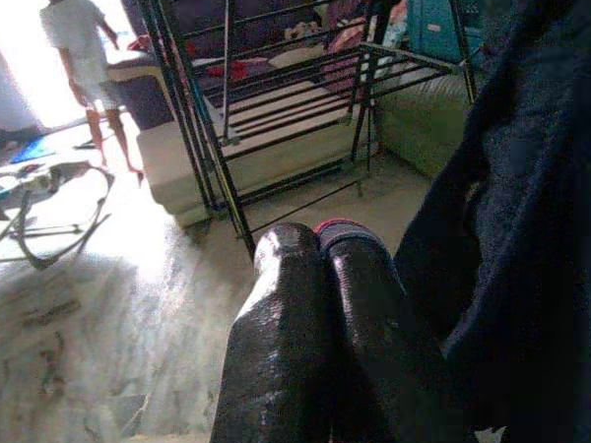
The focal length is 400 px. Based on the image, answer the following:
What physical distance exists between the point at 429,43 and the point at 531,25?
982mm

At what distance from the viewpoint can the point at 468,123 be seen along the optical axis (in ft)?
0.60

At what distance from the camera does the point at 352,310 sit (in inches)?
2.53

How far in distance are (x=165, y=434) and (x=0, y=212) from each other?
2.711 feet

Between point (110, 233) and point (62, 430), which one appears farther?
point (110, 233)

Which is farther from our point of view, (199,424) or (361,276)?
(199,424)

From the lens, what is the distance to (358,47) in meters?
0.97

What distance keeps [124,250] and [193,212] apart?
262 mm

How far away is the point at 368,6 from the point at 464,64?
297 millimetres

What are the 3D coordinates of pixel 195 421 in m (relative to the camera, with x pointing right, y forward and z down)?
(-0.203, 0.809, 0.407)

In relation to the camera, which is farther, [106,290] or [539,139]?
[106,290]

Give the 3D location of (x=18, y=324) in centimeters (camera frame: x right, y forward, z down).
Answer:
(-78.4, 111.8, 29.1)

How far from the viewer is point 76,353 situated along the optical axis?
1.00 meters

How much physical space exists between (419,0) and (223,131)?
0.65 m

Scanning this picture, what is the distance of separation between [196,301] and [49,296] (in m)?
0.49

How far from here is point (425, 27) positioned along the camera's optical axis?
39.41 inches

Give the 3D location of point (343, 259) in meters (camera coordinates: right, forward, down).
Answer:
(0.009, 0.075, 0.007)

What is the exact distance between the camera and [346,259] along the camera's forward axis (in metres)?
0.07

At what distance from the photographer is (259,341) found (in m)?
0.06

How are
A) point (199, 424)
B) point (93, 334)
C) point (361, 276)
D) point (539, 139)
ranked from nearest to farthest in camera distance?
point (361, 276) < point (539, 139) < point (199, 424) < point (93, 334)

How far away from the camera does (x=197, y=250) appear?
1.21 metres

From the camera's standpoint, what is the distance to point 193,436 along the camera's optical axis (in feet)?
2.59

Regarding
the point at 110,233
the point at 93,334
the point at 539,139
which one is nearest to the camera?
the point at 539,139
